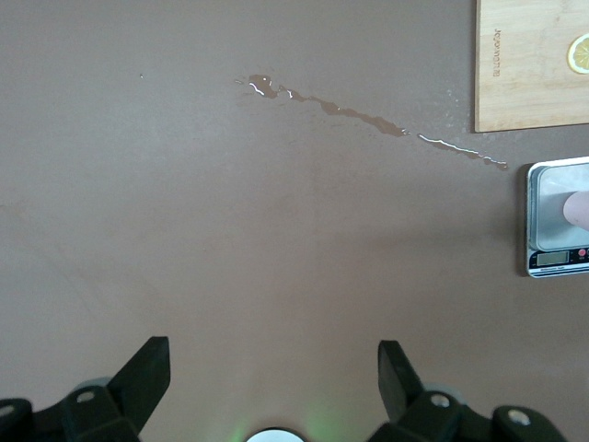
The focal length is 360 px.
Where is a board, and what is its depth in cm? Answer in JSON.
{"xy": [526, 85], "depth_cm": 56.9}
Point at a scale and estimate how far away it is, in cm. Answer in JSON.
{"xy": [557, 214], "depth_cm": 58.8}
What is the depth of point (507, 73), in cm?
56.7
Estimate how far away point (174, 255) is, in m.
0.647
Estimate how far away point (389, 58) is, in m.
0.573
